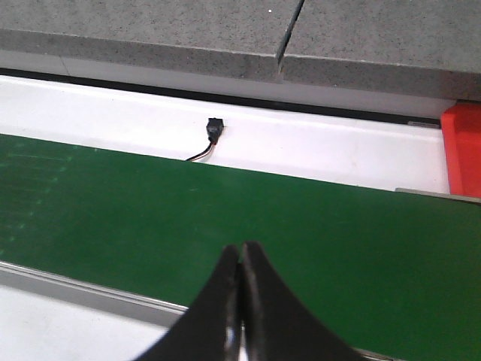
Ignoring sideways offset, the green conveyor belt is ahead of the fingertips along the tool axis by 162 mm.
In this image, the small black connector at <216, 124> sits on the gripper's left.
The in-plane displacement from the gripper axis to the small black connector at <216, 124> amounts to 36 mm to the left and 46 mm down.
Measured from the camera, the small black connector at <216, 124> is 507 mm away.
